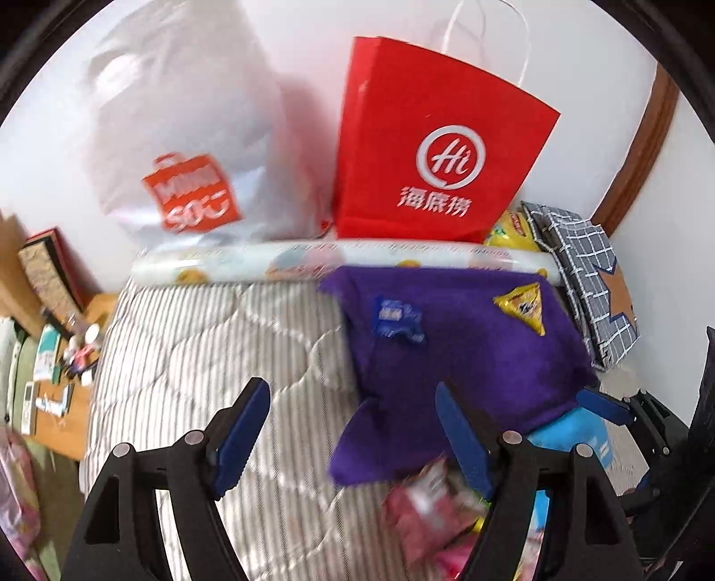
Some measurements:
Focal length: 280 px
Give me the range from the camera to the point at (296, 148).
25.9 centimeters

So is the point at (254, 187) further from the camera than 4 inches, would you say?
Yes

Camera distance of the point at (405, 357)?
27.2 centimeters

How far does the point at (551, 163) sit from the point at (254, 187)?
53.4 centimeters

